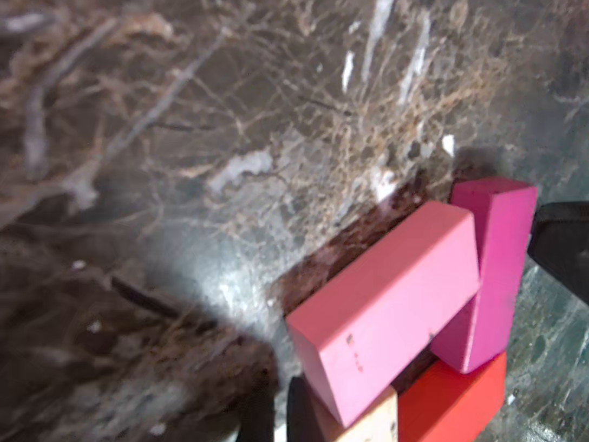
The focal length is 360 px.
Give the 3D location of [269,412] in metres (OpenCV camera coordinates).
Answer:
(-0.006, 0.040, 0.084)

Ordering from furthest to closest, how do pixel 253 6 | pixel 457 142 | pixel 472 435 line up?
pixel 472 435 → pixel 457 142 → pixel 253 6

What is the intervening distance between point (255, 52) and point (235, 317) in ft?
0.185

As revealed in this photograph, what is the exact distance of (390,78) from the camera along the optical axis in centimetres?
9.6

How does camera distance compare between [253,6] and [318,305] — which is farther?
[318,305]

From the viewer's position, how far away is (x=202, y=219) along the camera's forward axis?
0.250 ft

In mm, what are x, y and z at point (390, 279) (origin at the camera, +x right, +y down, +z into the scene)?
(24, 14, 95)

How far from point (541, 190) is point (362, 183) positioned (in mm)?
113

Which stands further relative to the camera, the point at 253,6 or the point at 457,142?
the point at 457,142

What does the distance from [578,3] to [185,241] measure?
0.174 meters

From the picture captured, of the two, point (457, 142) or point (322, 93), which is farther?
point (457, 142)

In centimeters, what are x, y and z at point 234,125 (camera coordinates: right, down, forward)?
(-1.3, -1.9, 7.5)

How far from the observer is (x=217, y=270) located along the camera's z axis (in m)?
0.082

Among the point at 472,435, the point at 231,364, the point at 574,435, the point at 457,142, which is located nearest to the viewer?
the point at 231,364

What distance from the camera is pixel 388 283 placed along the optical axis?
9.5 centimetres

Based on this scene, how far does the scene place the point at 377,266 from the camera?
0.100 metres

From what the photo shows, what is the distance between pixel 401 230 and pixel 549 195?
0.355 feet

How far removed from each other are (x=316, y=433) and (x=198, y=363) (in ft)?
0.096

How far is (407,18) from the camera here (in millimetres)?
94

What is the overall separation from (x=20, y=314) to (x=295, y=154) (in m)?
0.061

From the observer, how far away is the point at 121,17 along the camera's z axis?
0.058 meters

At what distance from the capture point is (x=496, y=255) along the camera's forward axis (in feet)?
0.403

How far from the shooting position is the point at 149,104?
64 millimetres
